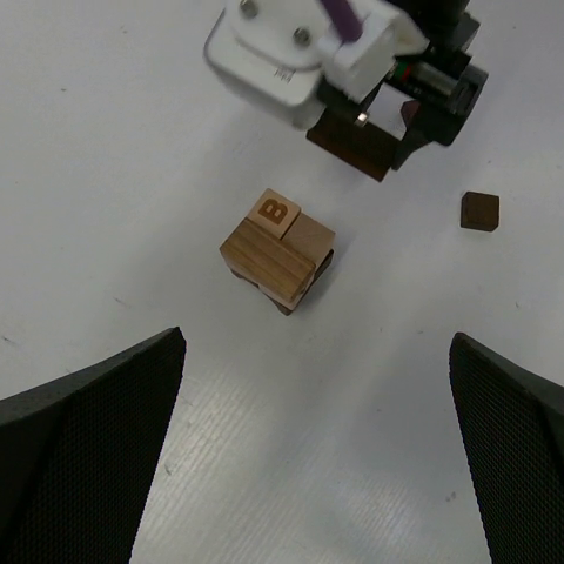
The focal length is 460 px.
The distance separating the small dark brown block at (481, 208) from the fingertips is thirty centimetres.
